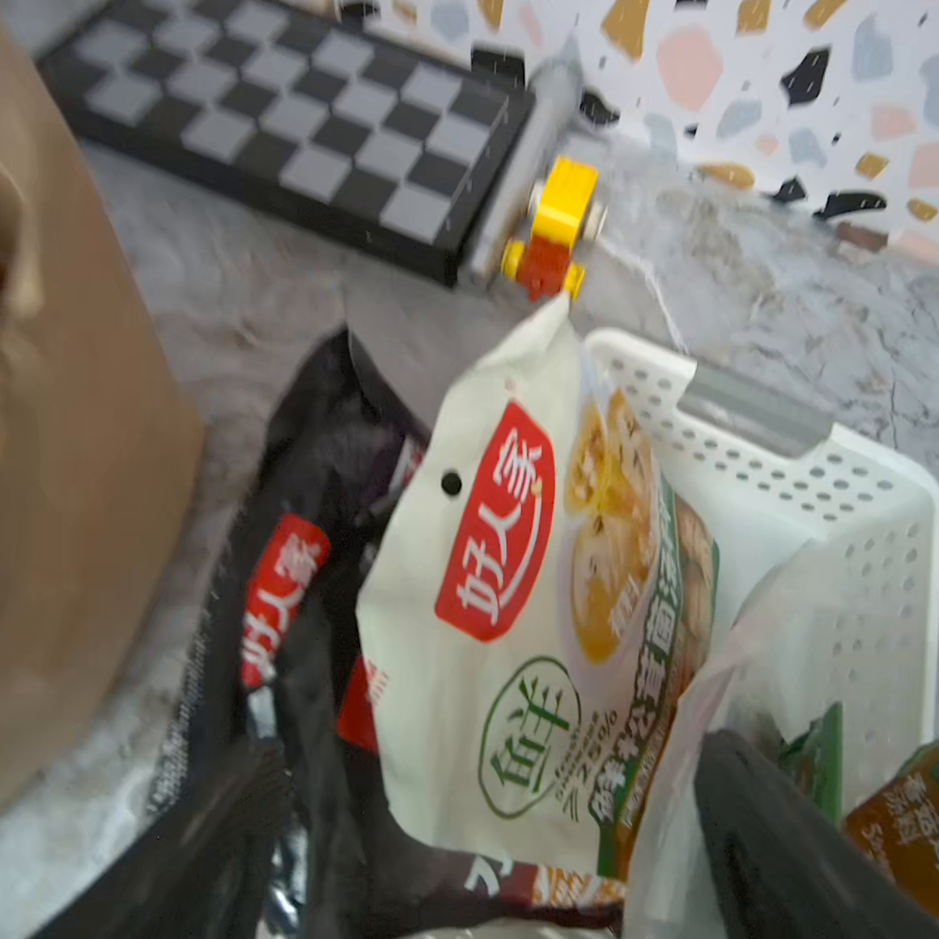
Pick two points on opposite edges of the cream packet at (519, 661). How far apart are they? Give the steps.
Actual span ≈ 17.2 cm
Edge pixels: (452, 848), (617, 389)
Apparent span = √((617 − 452)² + (848 − 389)²) = 488 px
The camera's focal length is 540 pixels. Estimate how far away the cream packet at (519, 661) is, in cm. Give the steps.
Distance = focal length × actual span / apparent span = 540 × 17.2 / 488 = 19.0 cm
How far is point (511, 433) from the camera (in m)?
0.189
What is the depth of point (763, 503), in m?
0.362
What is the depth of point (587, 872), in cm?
21.0
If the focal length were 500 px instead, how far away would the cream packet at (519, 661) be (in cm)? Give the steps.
Distance = focal length × actual span / apparent span = 500 × 17.2 / 488 = 17.6 cm
